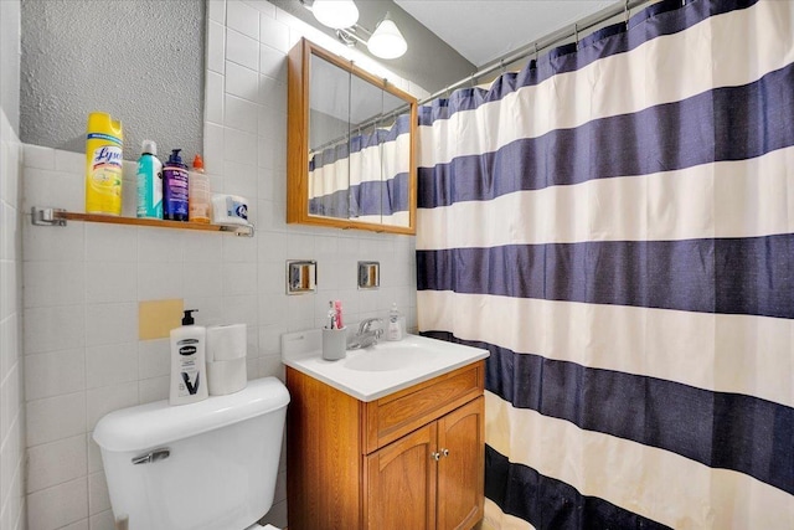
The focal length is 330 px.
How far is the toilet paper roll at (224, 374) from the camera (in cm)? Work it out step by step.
Edge pixels: (207, 376), (247, 376)
Real size ≈ 11.4 cm
Apparent size = 247 − 207 = 40 px
Depth = focal length × real size / apparent size = 330 × 11.4 / 40 = 94.0 cm
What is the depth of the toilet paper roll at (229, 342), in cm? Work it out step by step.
Edge pixels: (206, 342), (247, 342)
Real size ≈ 11.6 cm
Apparent size = 247 − 206 = 41 px
Depth = focal length × real size / apparent size = 330 × 11.6 / 41 = 93.4 cm
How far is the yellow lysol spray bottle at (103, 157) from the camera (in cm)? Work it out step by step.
Edge pixels: (104, 112), (102, 214)
Real size ≈ 24.7 cm
Apparent size = √((104 − 102)² + (214 − 112)²) = 102 px
Depth = focal length × real size / apparent size = 330 × 24.7 / 102 = 79.9 cm
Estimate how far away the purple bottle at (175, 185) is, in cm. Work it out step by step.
Edge pixels: (175, 148), (176, 220)
Real size ≈ 19.5 cm
Apparent size = √((176 − 175)² + (220 − 148)²) = 72 px
Depth = focal length × real size / apparent size = 330 × 19.5 / 72 = 89.4 cm
